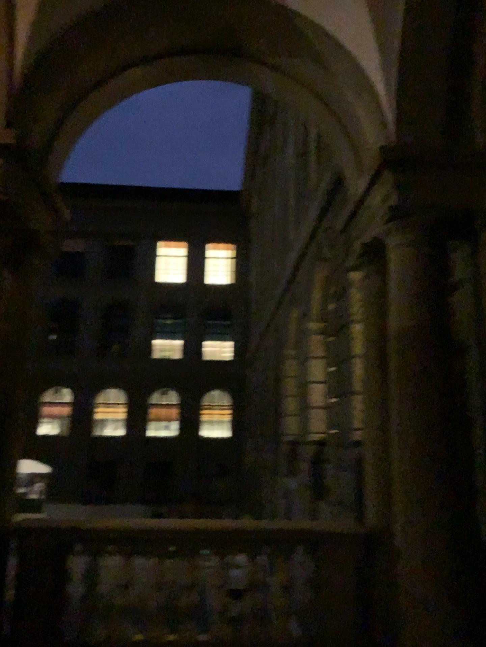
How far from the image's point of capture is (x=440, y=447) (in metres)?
3.32

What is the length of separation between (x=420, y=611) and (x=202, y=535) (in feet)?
4.87

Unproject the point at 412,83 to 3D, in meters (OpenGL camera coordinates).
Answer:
(1.18, 1.62, -3.76)

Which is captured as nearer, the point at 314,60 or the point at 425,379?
the point at 425,379

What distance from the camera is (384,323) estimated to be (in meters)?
3.63

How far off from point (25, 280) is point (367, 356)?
2.73 m

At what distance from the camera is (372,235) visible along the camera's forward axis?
3943 millimetres

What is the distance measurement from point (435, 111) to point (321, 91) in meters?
1.07

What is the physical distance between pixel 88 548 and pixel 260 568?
4.02 ft

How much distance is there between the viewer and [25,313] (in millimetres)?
4234

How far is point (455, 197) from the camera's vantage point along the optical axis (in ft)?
12.3

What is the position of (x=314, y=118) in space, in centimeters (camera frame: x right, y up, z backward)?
(65, 178, -488)

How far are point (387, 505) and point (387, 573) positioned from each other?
0.46m

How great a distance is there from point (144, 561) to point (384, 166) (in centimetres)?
327

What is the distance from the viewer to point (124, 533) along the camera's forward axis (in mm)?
3793

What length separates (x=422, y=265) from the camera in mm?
3652

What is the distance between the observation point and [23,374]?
417 cm

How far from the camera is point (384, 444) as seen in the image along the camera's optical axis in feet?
12.4

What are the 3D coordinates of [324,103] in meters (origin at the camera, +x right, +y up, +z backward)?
(0.69, 1.81, -4.59)
